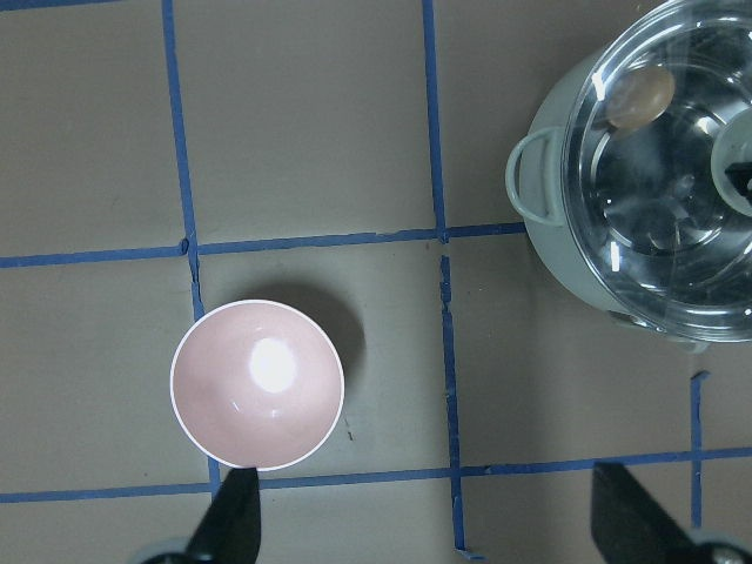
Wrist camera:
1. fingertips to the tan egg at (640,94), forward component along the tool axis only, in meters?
0.294 meters
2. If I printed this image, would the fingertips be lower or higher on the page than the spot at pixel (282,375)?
lower
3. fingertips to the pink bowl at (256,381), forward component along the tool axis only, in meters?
0.361 meters
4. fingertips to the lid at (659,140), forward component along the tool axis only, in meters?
0.329 meters
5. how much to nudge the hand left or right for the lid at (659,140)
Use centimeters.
22.7 centimeters right
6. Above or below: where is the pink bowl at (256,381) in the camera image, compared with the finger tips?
above
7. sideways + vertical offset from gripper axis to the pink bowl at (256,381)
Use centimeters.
13.4 centimeters left, then 7.8 centimeters down
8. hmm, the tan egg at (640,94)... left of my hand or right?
right
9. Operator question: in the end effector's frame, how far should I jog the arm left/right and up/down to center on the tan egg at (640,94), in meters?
0.193 meters right, then 0.176 meters up
